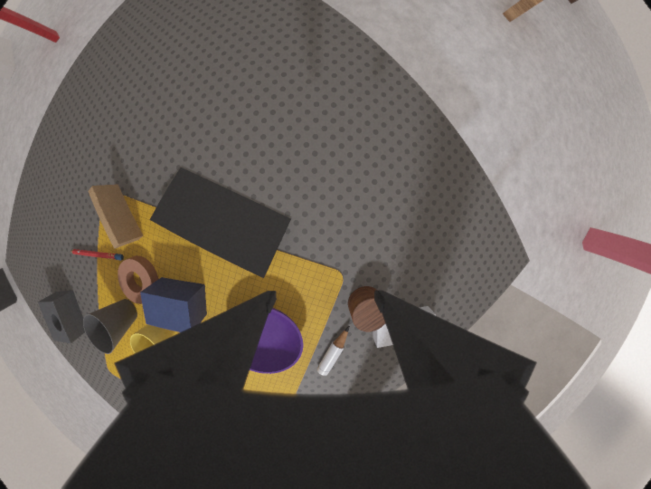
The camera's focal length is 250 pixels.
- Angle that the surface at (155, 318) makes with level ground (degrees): 0°
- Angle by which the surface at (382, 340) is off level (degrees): 1°
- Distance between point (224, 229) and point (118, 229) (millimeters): 146 mm
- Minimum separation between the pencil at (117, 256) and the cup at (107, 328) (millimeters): 64 mm
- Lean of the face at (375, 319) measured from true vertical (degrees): 90°
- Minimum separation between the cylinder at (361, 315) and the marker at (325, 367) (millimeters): 14 mm
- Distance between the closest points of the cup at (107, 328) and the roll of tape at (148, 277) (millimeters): 18 mm
